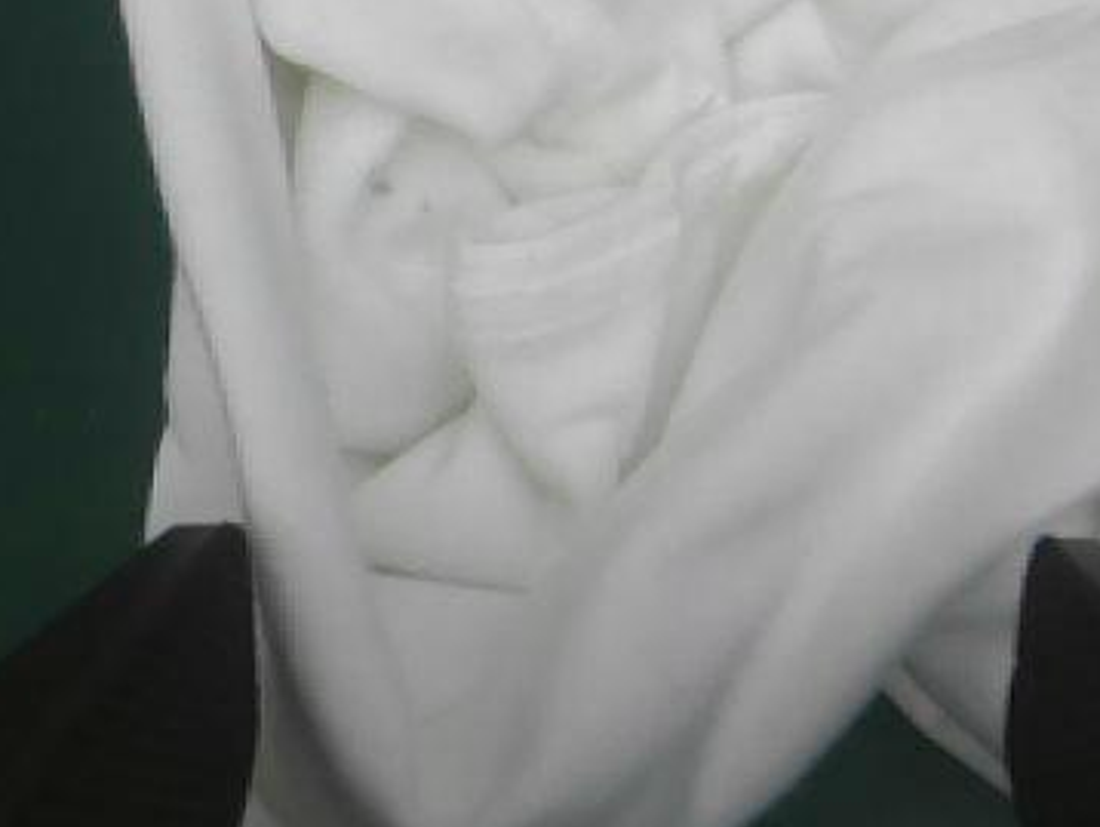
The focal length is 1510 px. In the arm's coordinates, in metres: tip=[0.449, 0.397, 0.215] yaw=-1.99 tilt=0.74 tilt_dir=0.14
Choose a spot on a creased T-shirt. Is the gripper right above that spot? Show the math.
Creased T-shirt: pixel (680, 155)
Spot straight below the gripper: (670, 637)
Error right in the image ≈ -0.007 m
Error up in the image ≈ 0.048 m
Image right, in the arm's axes = (cos(yaw), sin(yaw)) = (cos(-1.99), sin(-1.99)) = (-0.407, -0.913)
Image up, in the arm's axes = (-sin(yaw), cos(yaw)) = (0.913, -0.407)
Move = error right · image right + error up · image up = -0.007 · (-0.407, -0.913) + 0.048 · (0.913, -0.407) = (0.047, -0.013) m
New position = tip + move = (0.449, 0.397) + (0.047, -0.013) = (0.496, 0.384) m
Distance to move = √(0.047² + (-0.013)²) = 0.049 m
Lined up (within 0.02 m)? 0.049 ≥ 0.02, so no
